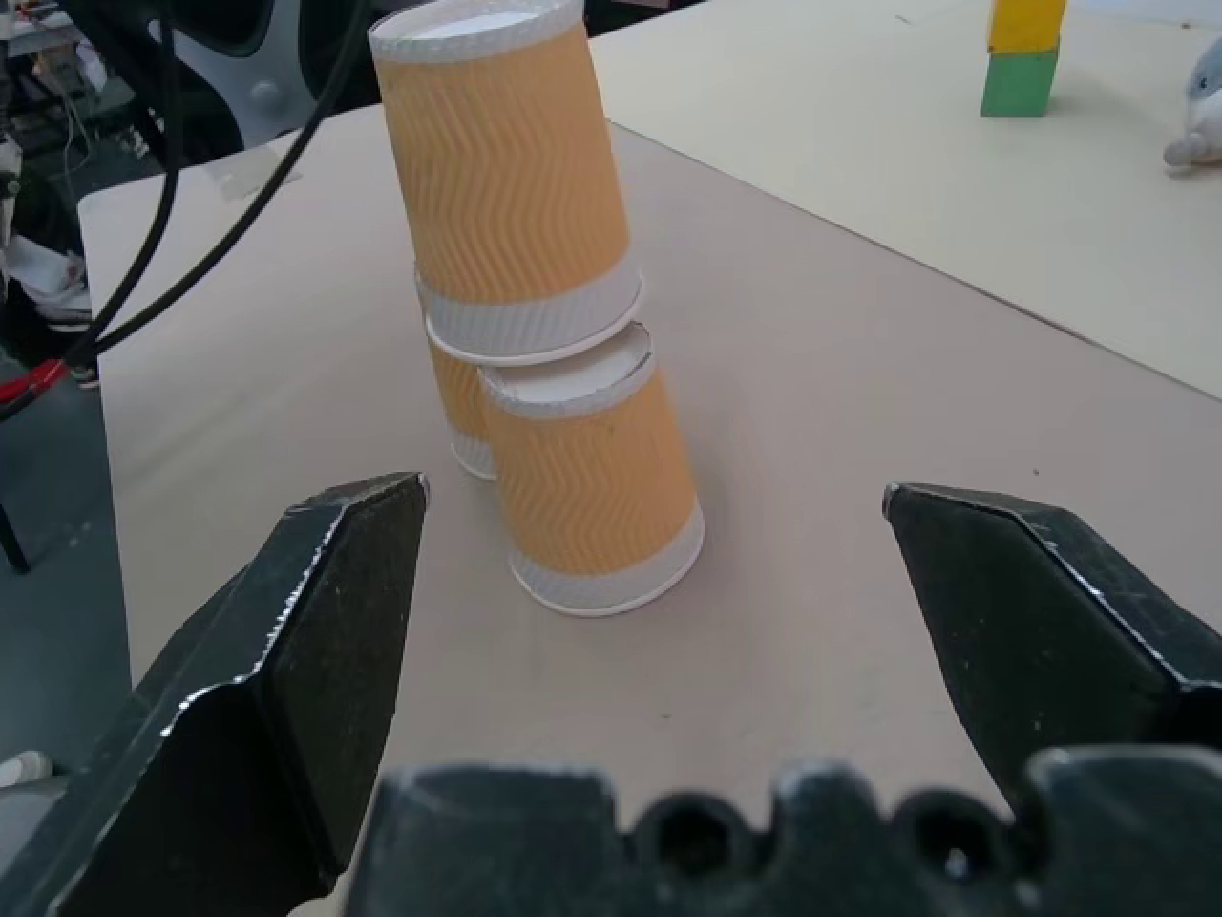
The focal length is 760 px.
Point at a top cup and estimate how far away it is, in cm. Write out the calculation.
Location: (506, 182)
Opposite edges: (404, 200), (611, 155)
Apparent span = √((611 − 404)² + (200 − 155)²) = 212 px
Physical span ≈ 5.5 cm
Depth = focal length × physical span / apparent span = 760 × 5.5 / 212 = 19.7 cm
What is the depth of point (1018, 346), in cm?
32.0
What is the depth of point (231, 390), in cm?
38.3
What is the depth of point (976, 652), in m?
0.08
